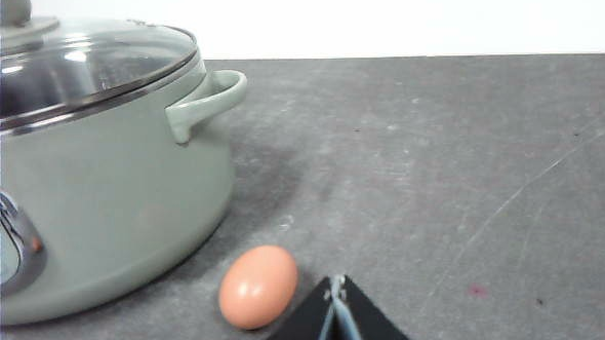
**Question:** From the camera, how far is the egg, in cm?
**Answer:** 27.6

**Question:** How far off are the gripper fingertips from the pot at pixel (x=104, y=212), in cm?
**Answer:** 18.9

**Question:** How much do the fingers need to go left or right to get in line with the egg, in cm? Use signs: + is right.
**Answer:** -4.6

